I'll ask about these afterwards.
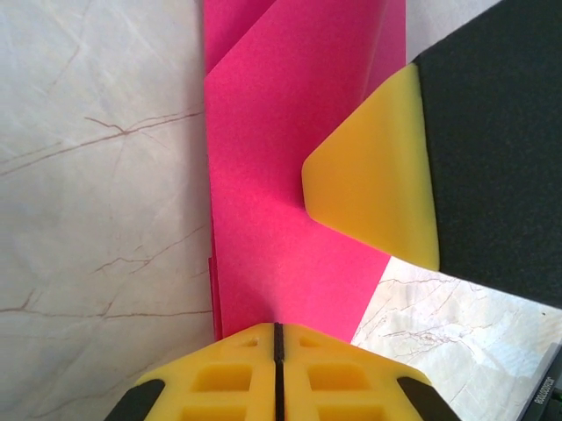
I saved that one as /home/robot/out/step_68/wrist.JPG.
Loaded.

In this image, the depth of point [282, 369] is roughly 69 millimetres.
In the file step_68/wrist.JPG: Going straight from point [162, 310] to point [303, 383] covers 39 millimetres.
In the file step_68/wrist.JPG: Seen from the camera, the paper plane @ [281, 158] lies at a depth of 98 millimetres.
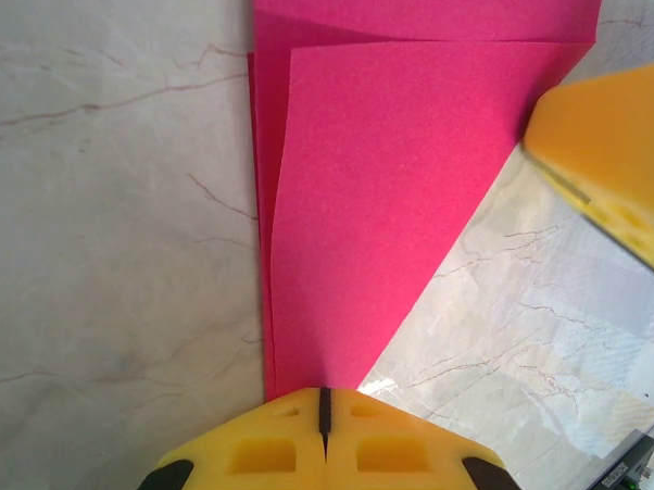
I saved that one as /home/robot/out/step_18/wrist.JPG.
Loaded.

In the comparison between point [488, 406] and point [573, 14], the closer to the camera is point [573, 14].
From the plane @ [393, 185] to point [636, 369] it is 297 millimetres.
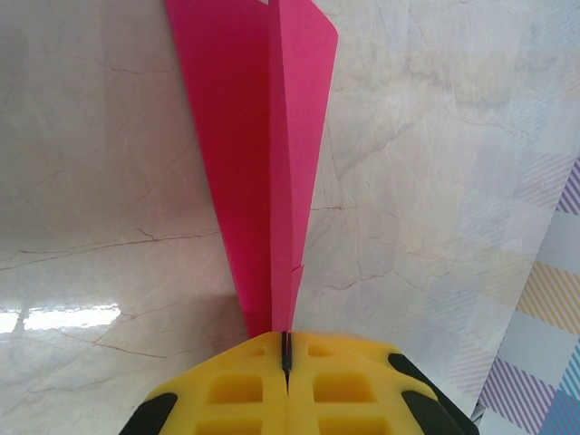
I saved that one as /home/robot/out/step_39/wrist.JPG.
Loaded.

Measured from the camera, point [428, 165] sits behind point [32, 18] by 144 millimetres.
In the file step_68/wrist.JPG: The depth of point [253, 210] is 94 millimetres.
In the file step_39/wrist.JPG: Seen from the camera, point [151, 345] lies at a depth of 134 millimetres.
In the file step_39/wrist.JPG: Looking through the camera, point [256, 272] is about 150 millimetres away.
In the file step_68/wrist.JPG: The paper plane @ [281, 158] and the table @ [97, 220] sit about 50 millimetres from each other.
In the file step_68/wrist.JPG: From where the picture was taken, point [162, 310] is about 82 millimetres away.
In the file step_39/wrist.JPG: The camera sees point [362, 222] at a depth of 201 millimetres.
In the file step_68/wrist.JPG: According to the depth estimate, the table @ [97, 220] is 72 millimetres from the camera.
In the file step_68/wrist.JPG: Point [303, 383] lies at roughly 61 millimetres from the camera.
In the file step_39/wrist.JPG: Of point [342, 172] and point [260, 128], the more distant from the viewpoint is point [342, 172].
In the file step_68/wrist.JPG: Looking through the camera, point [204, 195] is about 87 millimetres away.
